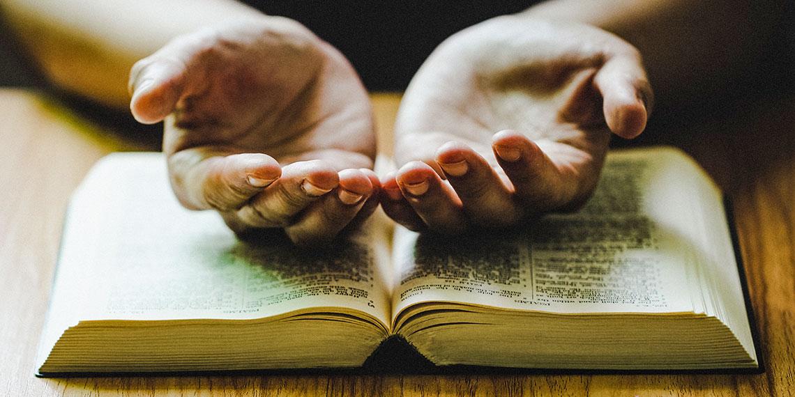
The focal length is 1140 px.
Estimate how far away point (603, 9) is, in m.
0.554
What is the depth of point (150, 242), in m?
0.490
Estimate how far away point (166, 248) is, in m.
0.487
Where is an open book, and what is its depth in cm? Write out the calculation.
Pixel: (399, 287)
Endpoints: (54, 292), (738, 281)
Size in pixels = sqrt((738 - 54)^2 + (292 - 281)^2) = 684 px
Actual size ≈ 27.5 cm
Distance from the camera = focal length * actual size / size in pixels = 1140 * 27.5 / 684 = 45.8 cm
